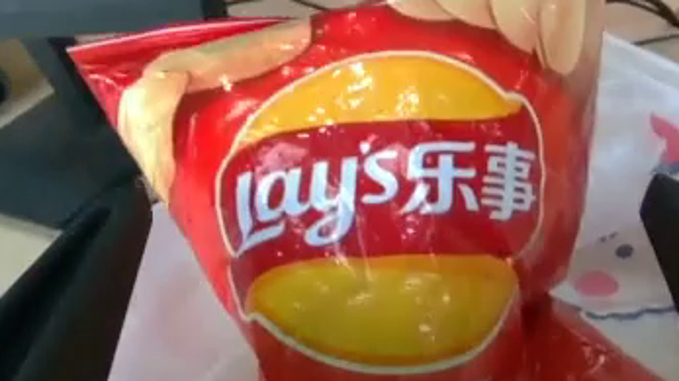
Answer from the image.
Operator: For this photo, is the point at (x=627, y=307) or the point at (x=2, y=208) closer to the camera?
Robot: the point at (x=627, y=307)
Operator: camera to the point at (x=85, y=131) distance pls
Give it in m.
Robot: about 0.462 m
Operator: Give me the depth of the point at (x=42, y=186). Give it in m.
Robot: about 0.417 m
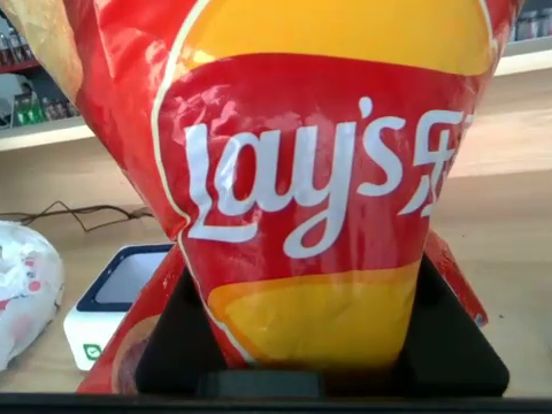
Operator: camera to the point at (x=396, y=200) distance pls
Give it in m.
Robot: about 0.063 m
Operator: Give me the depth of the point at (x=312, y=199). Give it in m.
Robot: about 0.059 m
